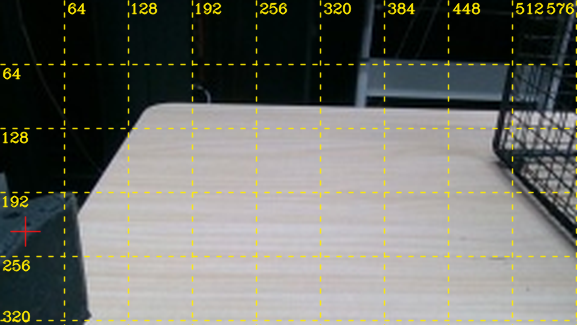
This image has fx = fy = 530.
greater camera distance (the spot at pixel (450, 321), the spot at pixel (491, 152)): The spot at pixel (491, 152)
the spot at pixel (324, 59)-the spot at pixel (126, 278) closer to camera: The spot at pixel (126, 278)
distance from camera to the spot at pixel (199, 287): 24.6 cm
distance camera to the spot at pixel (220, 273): 25.8 cm
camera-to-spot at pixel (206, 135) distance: 42.6 cm
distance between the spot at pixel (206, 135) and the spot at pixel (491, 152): 22.8 cm
